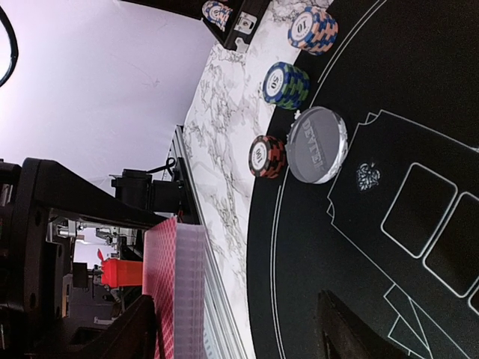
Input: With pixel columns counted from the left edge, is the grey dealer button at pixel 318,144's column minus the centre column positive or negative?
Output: Positive.
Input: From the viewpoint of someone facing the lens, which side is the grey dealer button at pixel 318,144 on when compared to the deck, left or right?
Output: Left.
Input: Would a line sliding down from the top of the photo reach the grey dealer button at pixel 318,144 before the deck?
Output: Yes.
